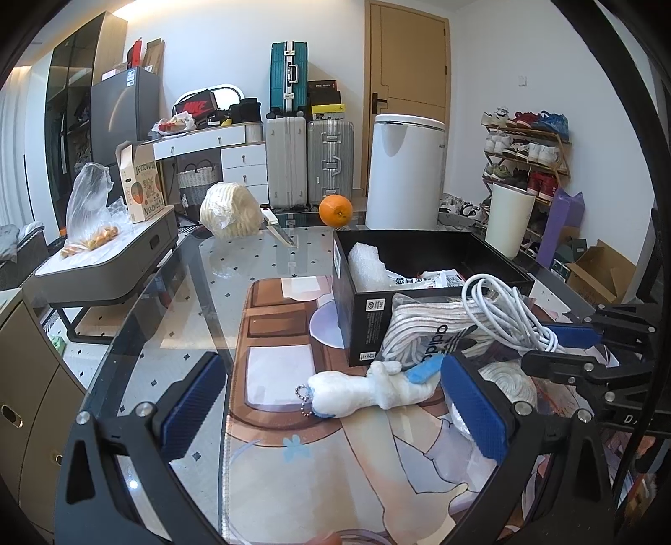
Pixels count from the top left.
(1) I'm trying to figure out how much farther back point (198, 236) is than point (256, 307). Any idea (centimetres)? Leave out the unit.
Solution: 18.8
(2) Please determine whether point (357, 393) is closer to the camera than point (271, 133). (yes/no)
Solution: Yes.
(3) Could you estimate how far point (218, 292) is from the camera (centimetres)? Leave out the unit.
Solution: 29.8
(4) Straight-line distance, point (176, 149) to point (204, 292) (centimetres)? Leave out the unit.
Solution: 184.8
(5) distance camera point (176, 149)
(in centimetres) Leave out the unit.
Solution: 148.2
